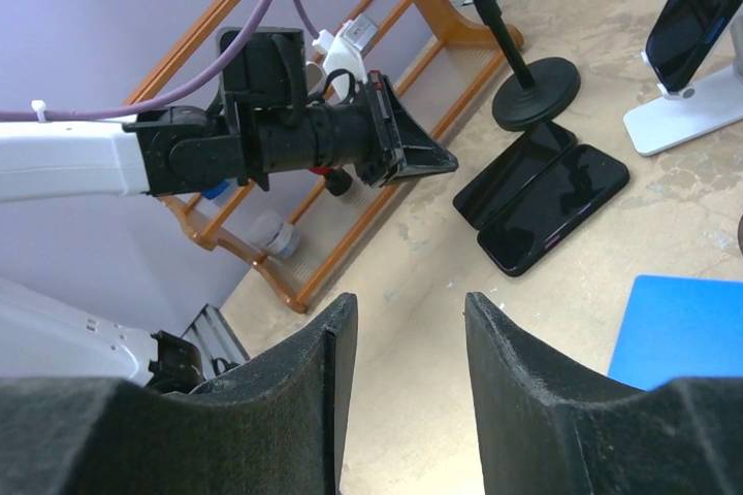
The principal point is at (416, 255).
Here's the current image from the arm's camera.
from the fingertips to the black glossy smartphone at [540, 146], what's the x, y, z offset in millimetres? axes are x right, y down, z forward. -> 139, -135, 345
